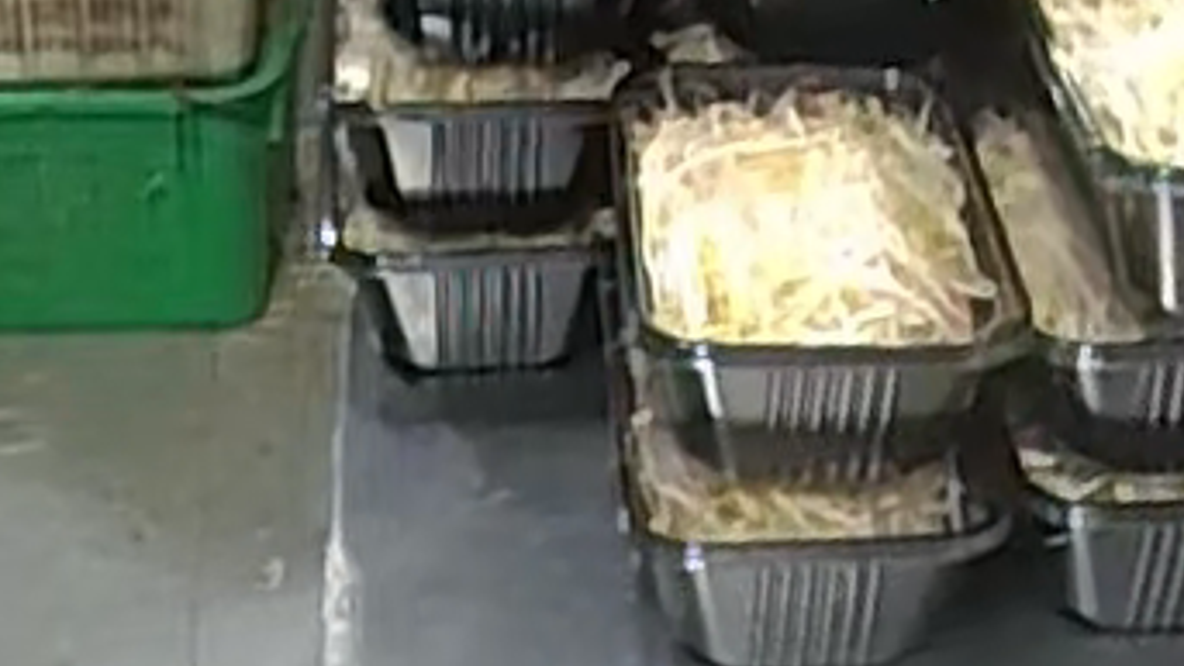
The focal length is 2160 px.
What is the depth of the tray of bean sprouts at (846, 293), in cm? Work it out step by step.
Edge pixels: (618, 271), (1014, 271)
Physical span: about 13.1 cm
Span in pixels = 1014 - 618 = 396 px
Depth = focal length * physical span / span in pixels = 2160 * 13.1 / 396 = 71.5 cm
